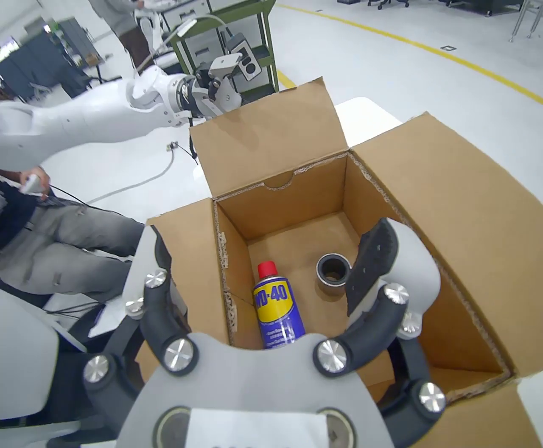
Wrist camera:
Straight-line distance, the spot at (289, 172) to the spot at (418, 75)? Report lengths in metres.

~2.254 m

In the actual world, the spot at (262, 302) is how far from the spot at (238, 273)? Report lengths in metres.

~0.060 m

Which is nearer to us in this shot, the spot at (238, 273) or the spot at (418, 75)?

The spot at (238, 273)

